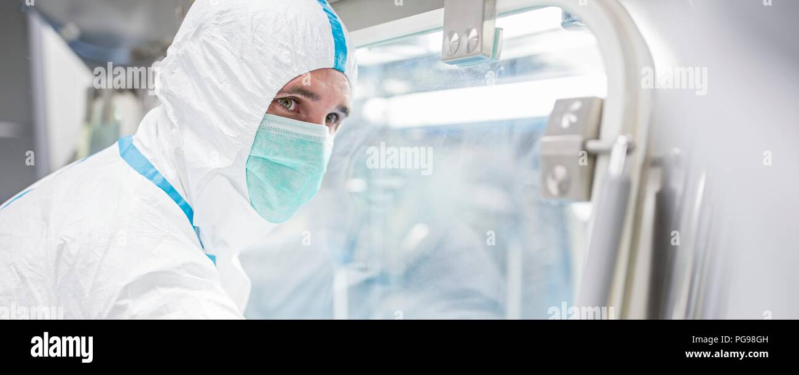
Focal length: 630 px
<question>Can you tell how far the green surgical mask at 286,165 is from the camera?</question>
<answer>Roughly 82.0 centimetres.</answer>
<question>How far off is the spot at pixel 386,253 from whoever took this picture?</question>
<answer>Roughly 114.9 centimetres.</answer>
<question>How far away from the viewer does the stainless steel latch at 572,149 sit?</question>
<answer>Roughly 67.8 centimetres.</answer>
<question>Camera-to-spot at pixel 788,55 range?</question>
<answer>Roughly 63.4 centimetres.</answer>
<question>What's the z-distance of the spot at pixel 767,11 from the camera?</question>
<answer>Roughly 64.8 centimetres.</answer>
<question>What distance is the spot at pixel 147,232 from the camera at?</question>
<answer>Roughly 66.2 centimetres.</answer>
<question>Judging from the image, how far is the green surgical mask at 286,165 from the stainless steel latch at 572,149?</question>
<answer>Roughly 36.1 centimetres.</answer>
